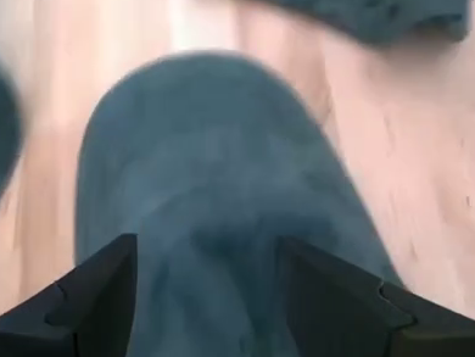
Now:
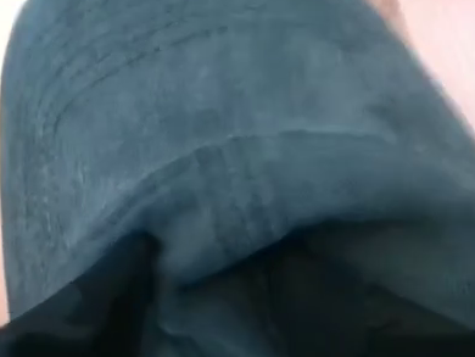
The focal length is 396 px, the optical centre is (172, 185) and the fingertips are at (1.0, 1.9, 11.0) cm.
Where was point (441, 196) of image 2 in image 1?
[325, 224]
